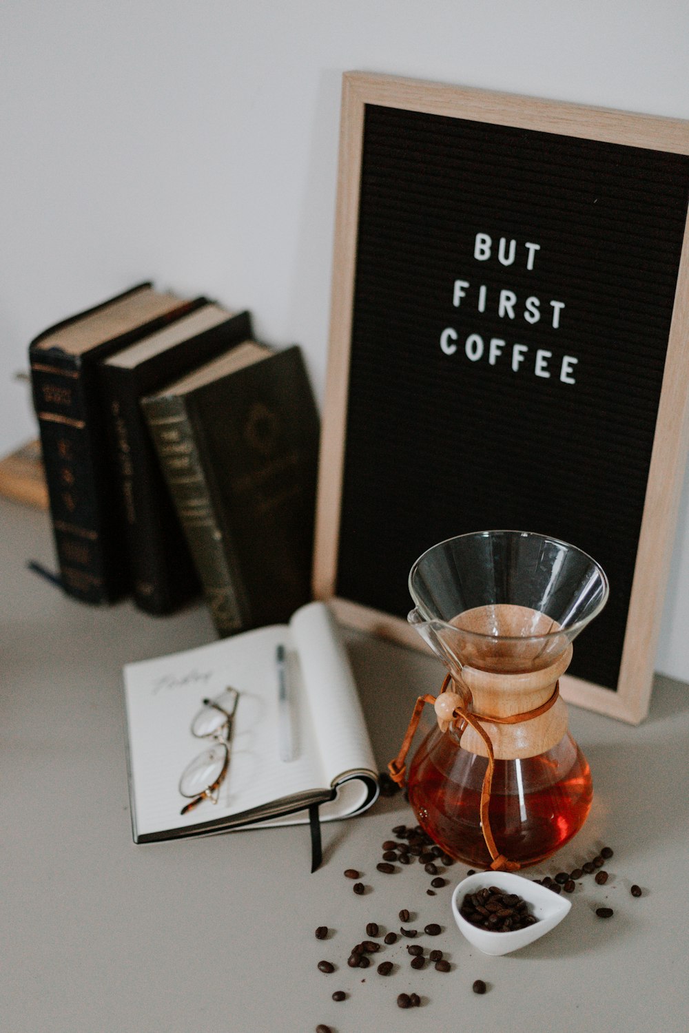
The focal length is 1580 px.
how far away is pixel (x=167, y=199) from the camera in this shot
No need to be exact.
Answer: 124 cm
Give the depth of the eyeglasses relative to the camera. No need to be exact.
Answer: 106 cm
From where this photo was taken, how far away is the open notebook? No need to be exact.
Answer: 107 cm
Depth to pixel (x=537, y=84), please. No need to be exact.
Answer: 103 cm
